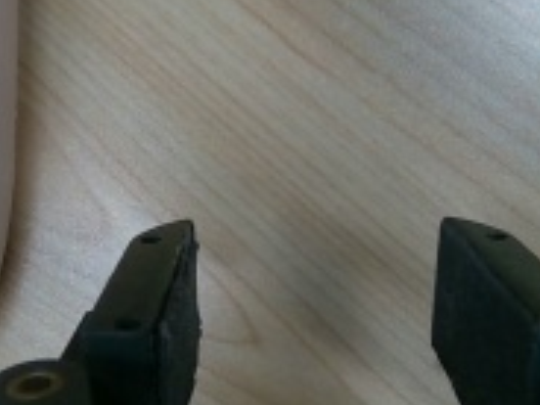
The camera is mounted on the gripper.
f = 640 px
range to pixel (142, 136) = 0.13 m
camera depth of pixel (230, 250) = 0.14 m
pixel (212, 377) camera range = 0.14 m
distance from pixel (10, 60) to pixel (227, 36) = 0.04 m
Euclidean distance pixel (212, 377) to pixel (142, 136) = 0.06 m
distance from camera to pixel (157, 98) = 0.13 m
